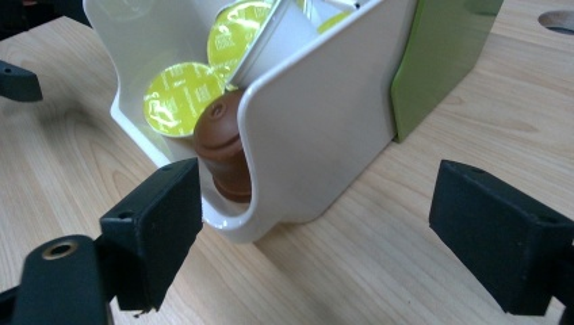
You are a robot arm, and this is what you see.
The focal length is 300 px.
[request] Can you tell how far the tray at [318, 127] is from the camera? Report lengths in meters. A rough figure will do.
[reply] 0.12
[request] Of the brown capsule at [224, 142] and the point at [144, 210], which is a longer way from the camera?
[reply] brown capsule at [224, 142]
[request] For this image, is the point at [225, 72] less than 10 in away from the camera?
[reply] Yes
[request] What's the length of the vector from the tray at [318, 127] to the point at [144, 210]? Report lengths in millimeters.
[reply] 75
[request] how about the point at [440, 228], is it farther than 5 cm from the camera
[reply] Yes
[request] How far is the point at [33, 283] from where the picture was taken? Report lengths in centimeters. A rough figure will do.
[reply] 5
